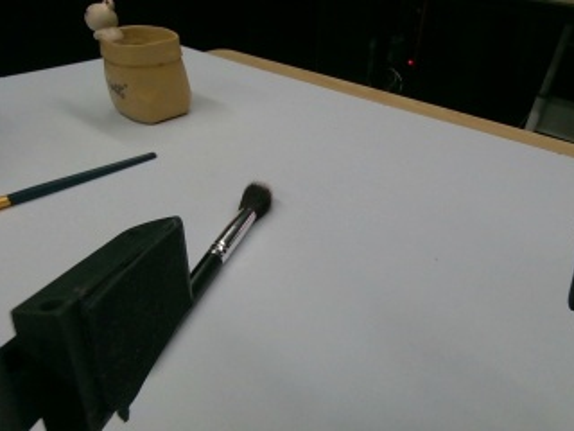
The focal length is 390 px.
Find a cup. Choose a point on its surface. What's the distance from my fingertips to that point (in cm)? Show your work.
Where the fingertips would meet: pixel (374, 238), depth ≈ 11.2 cm
Cup: pixel (144, 69), depth ≈ 36.3 cm
Forward = object depth − fingertip depth = 36.3 − 11.2 = 25.1 cm
Right of the fingertips ≈ -19.5 cm
Down from the fingertips ≈ -14.3 cm
Straight-line distance = √(forward² + right² + down²) = √(25.1² + (-19.5)² + (-14.3)²) = 34.9 cm
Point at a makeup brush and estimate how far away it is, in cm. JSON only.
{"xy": [259, 196], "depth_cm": 26.9}
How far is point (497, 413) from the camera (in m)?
0.17
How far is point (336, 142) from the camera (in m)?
0.38
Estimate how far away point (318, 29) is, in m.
1.41
